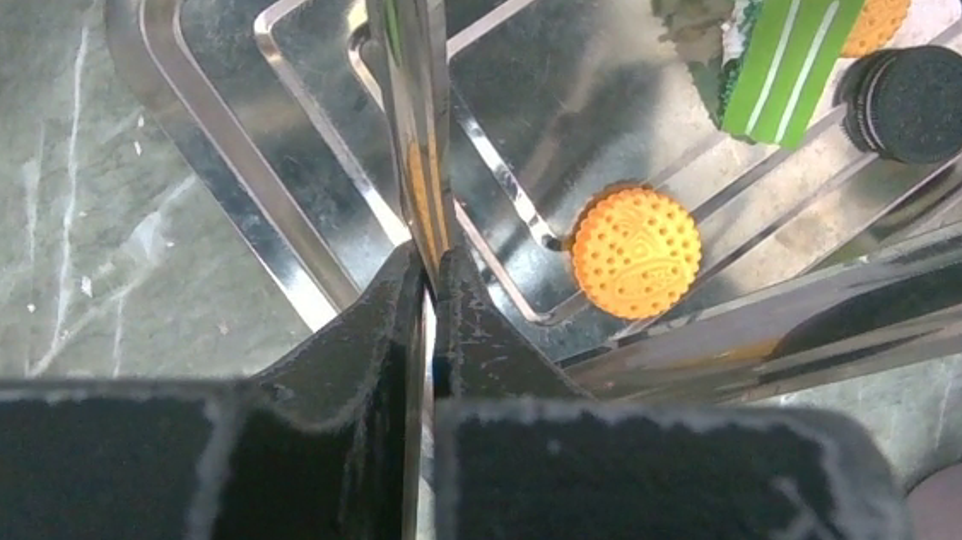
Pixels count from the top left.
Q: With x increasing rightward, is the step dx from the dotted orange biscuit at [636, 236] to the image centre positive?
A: no
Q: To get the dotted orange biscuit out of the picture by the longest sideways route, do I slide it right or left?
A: left
